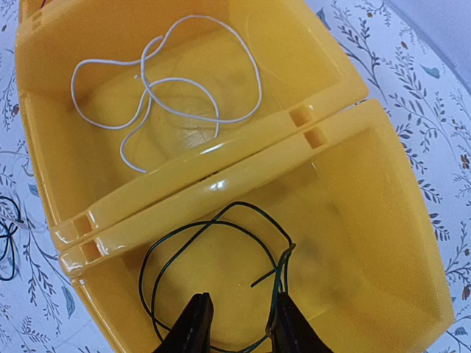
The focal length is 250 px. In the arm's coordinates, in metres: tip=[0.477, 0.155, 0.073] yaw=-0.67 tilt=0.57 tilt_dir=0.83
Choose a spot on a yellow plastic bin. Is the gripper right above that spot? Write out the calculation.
Yellow plastic bin: at (327, 172)
Spot straight below the gripper: (235, 269)
Error right in the picture ≈ 0.058 m
Error up in the picture ≈ 0.060 m
Picture right, in the arm's axes = (cos(yaw), sin(yaw)) = (cos(-0.67), sin(-0.67)) = (0.784, -0.621)
Picture up, in the arm's axes = (-sin(yaw), cos(yaw)) = (0.621, 0.784)
Move = error right × picture right + error up × picture up = 0.058 × (0.784, -0.621) + 0.060 × (0.621, 0.784) = (0.083, 0.011) m
Goal = tip + move = (0.477, 0.155) + (0.083, 0.011) = (0.560, 0.166) m
Distance to move = √(0.083² + 0.011²) = 0.084 m
Lined up (within 0.02 m)? 0.084 ≥ 0.02, so no
